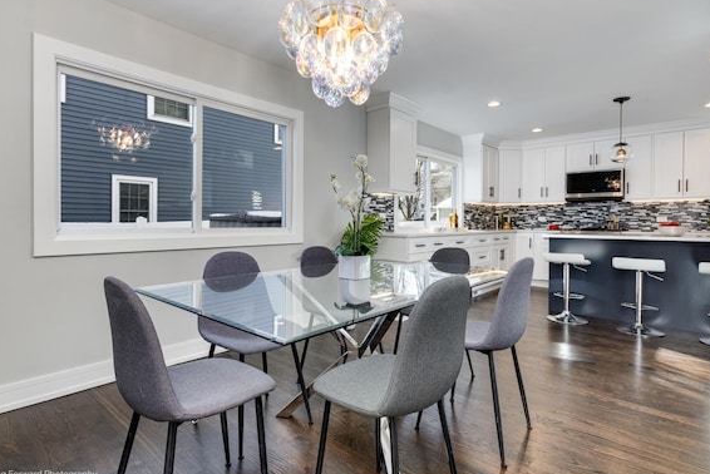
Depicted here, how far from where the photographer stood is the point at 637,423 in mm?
2059

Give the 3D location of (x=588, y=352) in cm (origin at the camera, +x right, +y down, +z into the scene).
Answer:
(194, 96, 317)

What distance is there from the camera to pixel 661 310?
3881mm

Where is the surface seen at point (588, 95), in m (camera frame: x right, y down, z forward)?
(2.65, -1.60, 4.26)

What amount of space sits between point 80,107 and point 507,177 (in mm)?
6149

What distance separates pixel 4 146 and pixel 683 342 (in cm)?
530

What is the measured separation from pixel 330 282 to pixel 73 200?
1.83 meters

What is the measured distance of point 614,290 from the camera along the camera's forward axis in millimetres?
4127

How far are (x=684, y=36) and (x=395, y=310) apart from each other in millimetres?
3261

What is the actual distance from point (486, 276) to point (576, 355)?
1.37 m

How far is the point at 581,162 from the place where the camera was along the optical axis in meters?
6.12

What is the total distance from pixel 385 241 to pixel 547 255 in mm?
1832

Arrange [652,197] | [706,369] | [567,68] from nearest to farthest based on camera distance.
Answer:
[706,369] < [567,68] < [652,197]

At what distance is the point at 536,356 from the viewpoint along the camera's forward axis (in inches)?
121

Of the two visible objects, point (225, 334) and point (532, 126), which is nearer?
point (225, 334)

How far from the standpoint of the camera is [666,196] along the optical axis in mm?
5500

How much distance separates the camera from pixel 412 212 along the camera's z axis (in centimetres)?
540

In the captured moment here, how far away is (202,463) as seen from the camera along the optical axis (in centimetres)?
173

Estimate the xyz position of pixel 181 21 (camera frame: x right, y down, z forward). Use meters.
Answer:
(-1.28, -1.58, 2.77)

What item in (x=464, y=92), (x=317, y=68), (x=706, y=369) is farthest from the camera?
(x=464, y=92)

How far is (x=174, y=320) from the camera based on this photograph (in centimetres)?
296

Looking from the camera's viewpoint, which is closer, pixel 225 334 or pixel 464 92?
pixel 225 334

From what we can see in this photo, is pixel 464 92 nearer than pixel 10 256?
No
